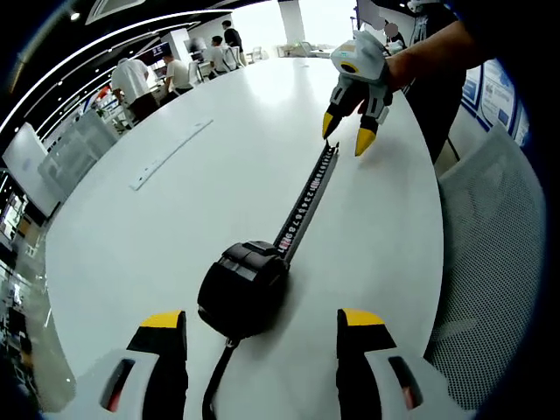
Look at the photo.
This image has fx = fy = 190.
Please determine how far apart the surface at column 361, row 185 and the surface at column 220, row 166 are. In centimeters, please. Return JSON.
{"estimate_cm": 24.2}

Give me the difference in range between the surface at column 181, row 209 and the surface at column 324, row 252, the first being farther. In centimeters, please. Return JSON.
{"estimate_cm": 7.8}

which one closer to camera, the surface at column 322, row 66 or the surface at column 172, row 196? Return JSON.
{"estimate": "surface at column 172, row 196"}

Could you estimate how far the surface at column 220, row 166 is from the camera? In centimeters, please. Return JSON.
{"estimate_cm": 32.0}

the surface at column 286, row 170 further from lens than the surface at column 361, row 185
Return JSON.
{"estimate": true}

